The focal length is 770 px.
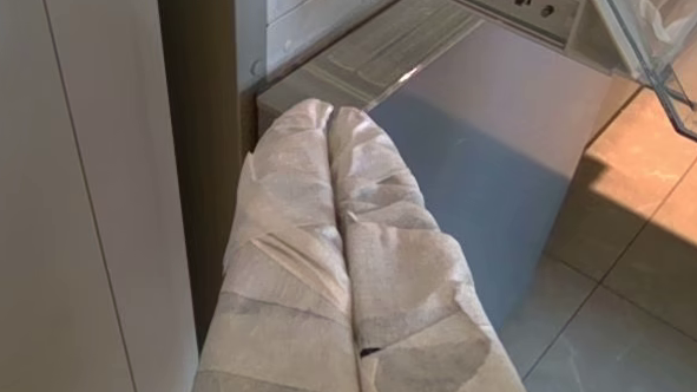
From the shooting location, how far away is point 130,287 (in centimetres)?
48.9

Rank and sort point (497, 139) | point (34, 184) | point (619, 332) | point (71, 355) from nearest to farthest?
point (34, 184) < point (71, 355) < point (497, 139) < point (619, 332)

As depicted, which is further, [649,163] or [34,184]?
[649,163]

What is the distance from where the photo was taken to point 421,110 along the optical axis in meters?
0.54

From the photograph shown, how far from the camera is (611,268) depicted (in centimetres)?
139.6

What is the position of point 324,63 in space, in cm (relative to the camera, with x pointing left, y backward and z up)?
(1.7, -48.6, 8.5)

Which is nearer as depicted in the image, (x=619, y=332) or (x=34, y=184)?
(x=34, y=184)

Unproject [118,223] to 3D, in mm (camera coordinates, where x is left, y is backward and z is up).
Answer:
(139, -446, -16)

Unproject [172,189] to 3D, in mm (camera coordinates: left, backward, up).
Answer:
(114, -483, 5)

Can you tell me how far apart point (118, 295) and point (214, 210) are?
0.09 m

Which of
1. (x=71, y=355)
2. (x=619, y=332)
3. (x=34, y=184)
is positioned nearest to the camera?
(x=34, y=184)

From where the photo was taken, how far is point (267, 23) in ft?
1.46

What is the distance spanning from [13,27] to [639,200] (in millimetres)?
1381

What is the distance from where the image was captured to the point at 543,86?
29.54 inches

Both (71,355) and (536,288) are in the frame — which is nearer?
(71,355)

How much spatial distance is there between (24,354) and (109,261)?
7.2 cm

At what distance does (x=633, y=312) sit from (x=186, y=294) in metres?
0.98

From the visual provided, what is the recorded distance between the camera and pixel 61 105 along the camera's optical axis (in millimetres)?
356

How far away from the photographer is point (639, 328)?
1318 millimetres

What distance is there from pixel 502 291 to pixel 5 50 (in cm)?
88.7

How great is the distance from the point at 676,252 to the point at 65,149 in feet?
4.22

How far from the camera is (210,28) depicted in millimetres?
425

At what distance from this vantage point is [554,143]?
0.91 metres
